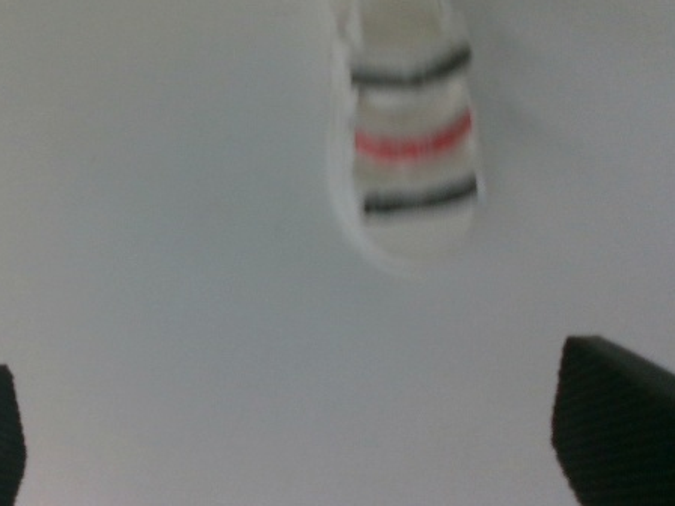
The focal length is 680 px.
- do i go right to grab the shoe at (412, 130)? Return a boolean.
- true
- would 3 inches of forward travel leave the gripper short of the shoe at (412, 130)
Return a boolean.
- true
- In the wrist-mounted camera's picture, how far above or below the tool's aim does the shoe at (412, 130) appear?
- up 0.5 inches
